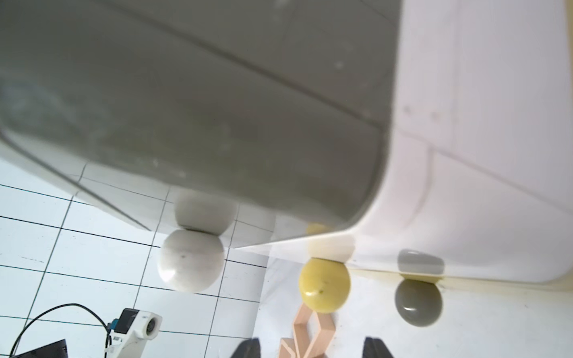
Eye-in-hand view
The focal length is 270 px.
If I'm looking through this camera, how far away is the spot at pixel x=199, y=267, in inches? Looks like 4.8 inches.
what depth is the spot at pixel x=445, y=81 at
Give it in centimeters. Estimated at 5.3 centimeters.
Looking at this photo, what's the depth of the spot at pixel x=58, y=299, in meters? I'd estimate 0.560 meters.
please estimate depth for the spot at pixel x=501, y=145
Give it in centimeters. About 5.5 centimeters from the camera.
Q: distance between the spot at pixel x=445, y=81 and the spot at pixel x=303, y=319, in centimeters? Around 38.8 centimeters, point to point.
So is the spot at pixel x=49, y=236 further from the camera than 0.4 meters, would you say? yep
